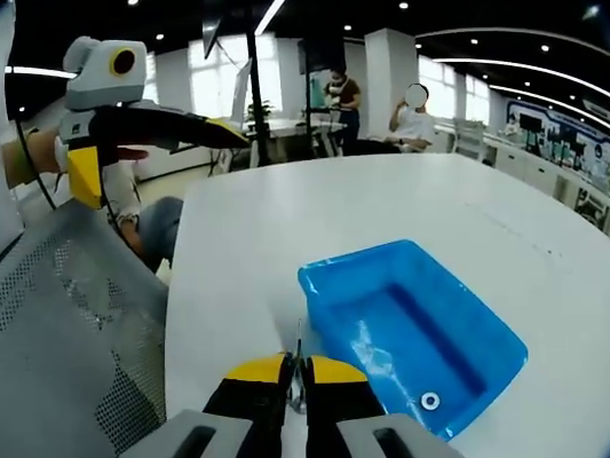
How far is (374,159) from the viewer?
768mm

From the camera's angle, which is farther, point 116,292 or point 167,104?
point 167,104

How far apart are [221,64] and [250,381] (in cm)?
464.4

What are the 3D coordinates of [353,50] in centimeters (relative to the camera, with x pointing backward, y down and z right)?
(-378.7, -353.8, 98.5)

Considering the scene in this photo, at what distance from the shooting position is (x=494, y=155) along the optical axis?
2074 mm

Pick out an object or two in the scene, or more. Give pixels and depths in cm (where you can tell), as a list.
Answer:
- tweezers [296,361]
- mesh chair [53,334]
- container [419,341]: 17.8 cm

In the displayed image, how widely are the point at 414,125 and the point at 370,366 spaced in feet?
7.28

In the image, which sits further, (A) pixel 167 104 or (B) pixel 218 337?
(A) pixel 167 104

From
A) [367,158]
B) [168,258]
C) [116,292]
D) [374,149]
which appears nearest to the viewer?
[116,292]

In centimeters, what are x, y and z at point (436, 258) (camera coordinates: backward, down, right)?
(-28.8, 3.7, 17.6)

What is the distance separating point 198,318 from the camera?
0.21 metres

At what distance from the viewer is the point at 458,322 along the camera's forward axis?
0.16m

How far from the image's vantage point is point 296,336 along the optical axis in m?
0.20

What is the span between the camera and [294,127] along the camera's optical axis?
2.00m

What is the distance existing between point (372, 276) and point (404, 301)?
0.04 metres

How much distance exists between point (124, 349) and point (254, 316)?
0.14 metres

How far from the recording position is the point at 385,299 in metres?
0.23

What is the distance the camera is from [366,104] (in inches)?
161.57
